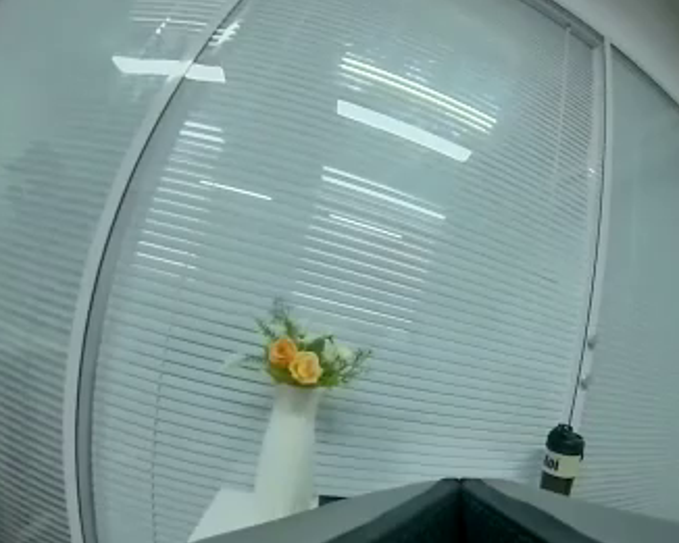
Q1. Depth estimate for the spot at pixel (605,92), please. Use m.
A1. ~0.763 meters

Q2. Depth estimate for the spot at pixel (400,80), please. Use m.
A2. ~0.702 meters

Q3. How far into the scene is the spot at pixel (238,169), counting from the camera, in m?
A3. ~0.644 meters

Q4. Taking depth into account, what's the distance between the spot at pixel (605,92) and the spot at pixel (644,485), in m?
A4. ~1.366 meters

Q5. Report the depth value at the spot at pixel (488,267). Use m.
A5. ~0.635 meters

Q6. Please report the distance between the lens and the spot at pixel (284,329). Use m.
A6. ~0.502 meters

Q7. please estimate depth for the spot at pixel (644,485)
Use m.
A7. ~0.519 meters

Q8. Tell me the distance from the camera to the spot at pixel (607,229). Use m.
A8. ~0.655 meters

